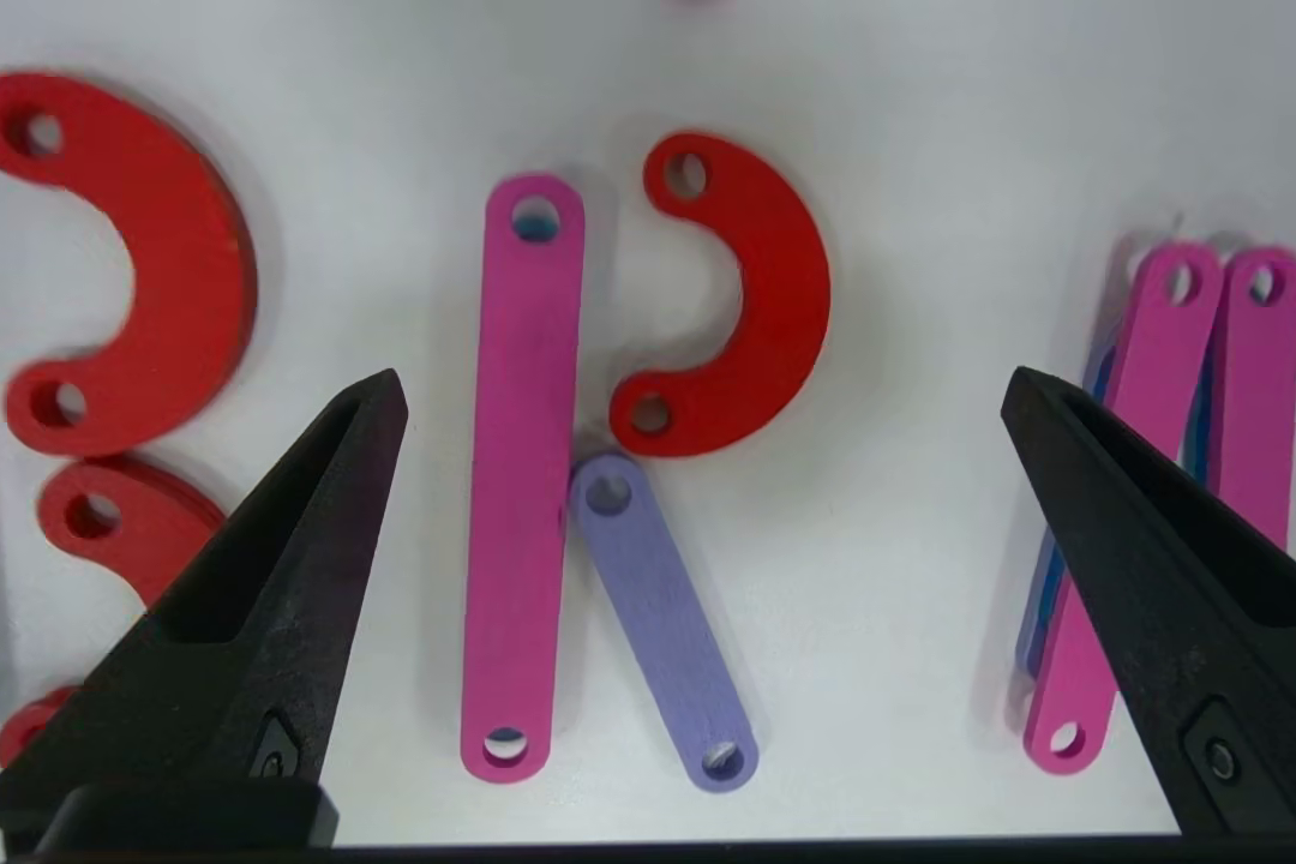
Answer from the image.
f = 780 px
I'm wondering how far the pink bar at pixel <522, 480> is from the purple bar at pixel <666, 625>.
Close to 0.05 m.

